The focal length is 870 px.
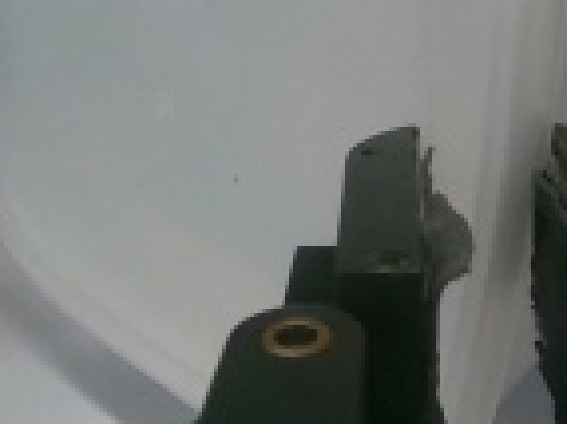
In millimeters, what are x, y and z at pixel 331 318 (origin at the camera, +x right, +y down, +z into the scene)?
(4, 9, 71)

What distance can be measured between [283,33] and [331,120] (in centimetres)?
1.5

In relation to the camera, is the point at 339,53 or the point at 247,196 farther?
the point at 247,196

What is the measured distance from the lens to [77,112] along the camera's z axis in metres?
0.179

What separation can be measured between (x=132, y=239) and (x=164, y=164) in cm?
2.1

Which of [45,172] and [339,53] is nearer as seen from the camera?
[339,53]

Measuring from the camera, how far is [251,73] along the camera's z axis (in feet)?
0.451

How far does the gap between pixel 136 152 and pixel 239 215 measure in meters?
0.028

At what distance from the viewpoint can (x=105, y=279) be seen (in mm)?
190

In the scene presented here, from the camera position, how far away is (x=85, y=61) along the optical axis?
17.2 cm

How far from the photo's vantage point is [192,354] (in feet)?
0.584

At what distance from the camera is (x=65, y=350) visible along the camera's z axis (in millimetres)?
241

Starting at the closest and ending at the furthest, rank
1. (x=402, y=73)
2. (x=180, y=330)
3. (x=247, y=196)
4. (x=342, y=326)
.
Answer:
1. (x=342, y=326)
2. (x=402, y=73)
3. (x=247, y=196)
4. (x=180, y=330)

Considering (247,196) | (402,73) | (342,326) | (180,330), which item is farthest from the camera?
(180,330)

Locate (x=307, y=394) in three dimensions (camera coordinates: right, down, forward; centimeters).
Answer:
(0.2, 1.3, 6.3)

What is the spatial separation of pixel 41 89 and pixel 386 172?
0.112m

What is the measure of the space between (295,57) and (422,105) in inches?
1.13

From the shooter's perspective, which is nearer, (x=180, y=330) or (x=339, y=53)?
(x=339, y=53)

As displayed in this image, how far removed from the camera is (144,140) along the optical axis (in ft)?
0.556

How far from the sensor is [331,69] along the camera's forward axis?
0.120m

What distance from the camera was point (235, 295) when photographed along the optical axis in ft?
0.546

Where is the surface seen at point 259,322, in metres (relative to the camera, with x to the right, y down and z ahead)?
(-0.002, 0.009, 0.072)
